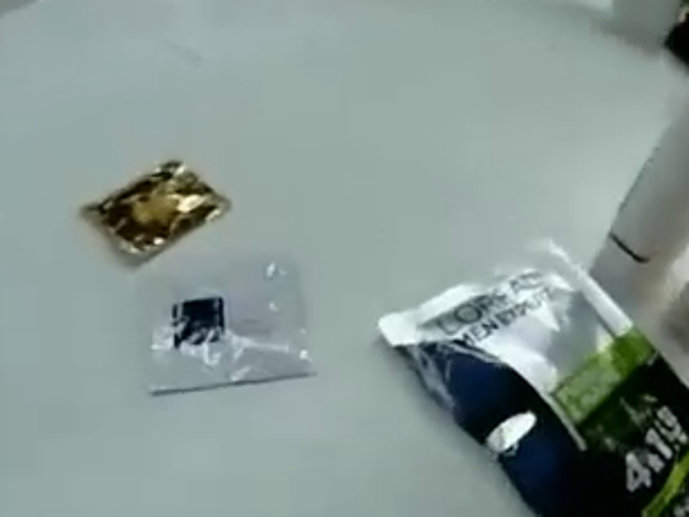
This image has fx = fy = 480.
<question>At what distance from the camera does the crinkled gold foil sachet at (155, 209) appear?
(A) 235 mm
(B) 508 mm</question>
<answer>A</answer>
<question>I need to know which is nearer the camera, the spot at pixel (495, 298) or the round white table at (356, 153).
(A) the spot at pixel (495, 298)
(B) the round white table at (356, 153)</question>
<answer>A</answer>
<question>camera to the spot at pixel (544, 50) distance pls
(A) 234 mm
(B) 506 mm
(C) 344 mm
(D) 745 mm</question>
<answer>B</answer>
